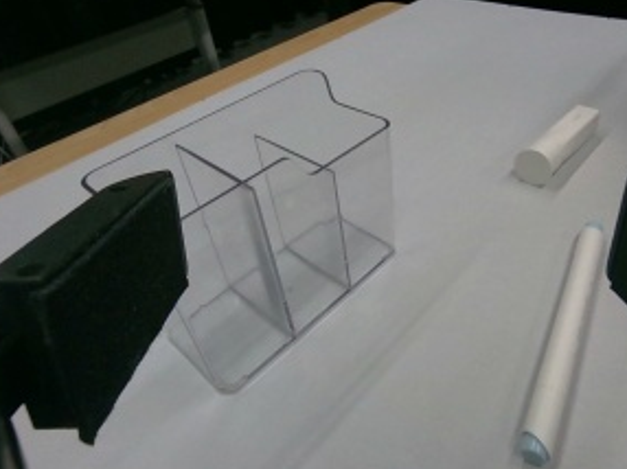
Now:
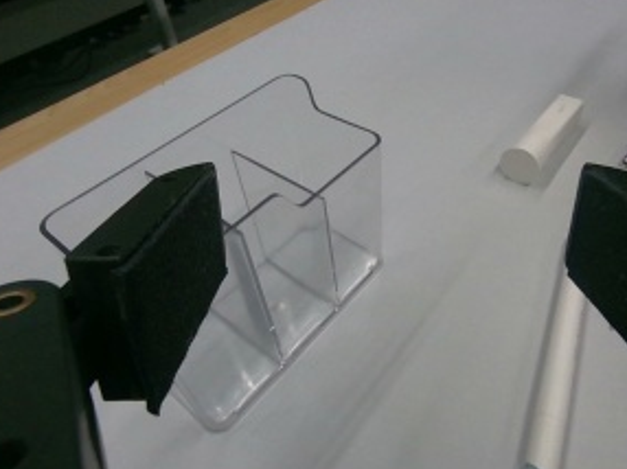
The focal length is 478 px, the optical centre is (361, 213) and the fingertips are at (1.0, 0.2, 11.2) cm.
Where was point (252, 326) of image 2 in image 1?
[268, 303]
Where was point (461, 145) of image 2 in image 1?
[478, 151]
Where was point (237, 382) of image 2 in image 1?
[250, 350]
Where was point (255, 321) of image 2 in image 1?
[271, 299]
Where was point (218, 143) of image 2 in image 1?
[242, 128]
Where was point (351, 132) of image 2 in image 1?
[363, 118]
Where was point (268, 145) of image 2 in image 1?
[289, 134]
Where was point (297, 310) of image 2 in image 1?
[310, 291]
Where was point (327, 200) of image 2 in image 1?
[337, 178]
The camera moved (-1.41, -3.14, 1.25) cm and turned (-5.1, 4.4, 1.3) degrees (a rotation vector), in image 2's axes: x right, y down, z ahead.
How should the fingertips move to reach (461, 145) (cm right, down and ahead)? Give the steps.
Match in image 1: (478, 151)
Lens distortion: small
With the camera's turn undone = (478, 151) rotated by (5.1, -4.4, -1.3) degrees = (439, 106)
Shift in y = 106 - 145 = -39 px
Pixels from centre = 106 - 213 = -107 px
Depth = (focal length * move down - pixels from centre * move ahead) / shift = (478 * (-3.14) - (-107) * 1.25) / (-39) = (-1500.92 - (-133.75)) / (-39) = -1367.17 / (-39) = 35.1 cm
Right of the camera = (x - centre x) * depth / focal length = (461 - 361) * 35.1 / 478 = 7.3 cm
Down from the camera = (y - centre y) * depth / focal length = (145 - 213) * 35.1 / 478 = -5.0 cm
From the fingertips = (right, down, depth) - fingertips = (7.3, -5.0, 35.1) - (1.0, 0.2, 11.2) = (6.3, -5.2, 23.9) cm
Between the fingers? no
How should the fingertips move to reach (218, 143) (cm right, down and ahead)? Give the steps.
Match in image 1: (242, 128)
Lens distortion: small
With the camera's turn undone = (242, 128) rotated by (5.1, -4.4, -1.3) degrees = (197, 84)
Shift in y = 84 - 143 = -59 px
Pixels from centre = 84 - 213 = -129 px
Depth = (focal length * move down - pixels from centre * move ahead) / shift = (478 * (-3.14) - (-129) * 1.25) / (-59) = (-1500.92 - (-161.25)) / (-59) = -1339.67 / (-59) = 22.7 cm
Right of the camera = (x - centre x) * depth / focal length = (218 - 361) * 22.7 / 478 = -6.8 cm
Down from the camera = (y - centre y) * depth / focal length = (143 - 213) * 22.7 / 478 = -3.3 cm
From the fingertips = (right, down, depth) - fingertips = (-6.8, -3.3, 22.7) - (1.0, 0.2, 11.2) = (-7.8, -3.5, 11.5) cm
Between the fingers? no
